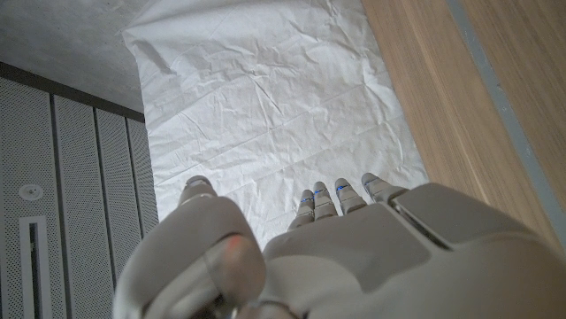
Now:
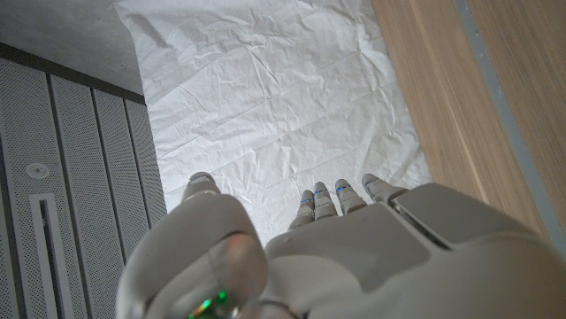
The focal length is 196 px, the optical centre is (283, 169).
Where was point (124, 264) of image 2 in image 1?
[114, 291]
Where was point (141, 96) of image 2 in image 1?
[143, 118]
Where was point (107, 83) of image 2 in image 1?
[110, 103]
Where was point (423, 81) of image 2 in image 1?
[433, 122]
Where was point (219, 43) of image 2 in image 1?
[223, 72]
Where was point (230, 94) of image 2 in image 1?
[232, 122]
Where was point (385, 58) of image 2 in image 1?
[390, 92]
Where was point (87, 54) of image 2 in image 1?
[92, 75]
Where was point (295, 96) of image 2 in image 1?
[299, 127]
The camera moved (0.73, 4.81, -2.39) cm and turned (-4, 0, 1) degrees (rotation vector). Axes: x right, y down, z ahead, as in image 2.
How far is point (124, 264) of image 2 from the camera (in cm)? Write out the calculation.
Match in image 1: (114, 291)
Lens distortion: small, but non-square pixels can throw off triangulation
Depth ≈ 119.4 cm
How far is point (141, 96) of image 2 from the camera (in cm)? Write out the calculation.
Match in image 1: (143, 118)
Lens distortion: small, but non-square pixels can throw off triangulation
Depth ≈ 164.8 cm
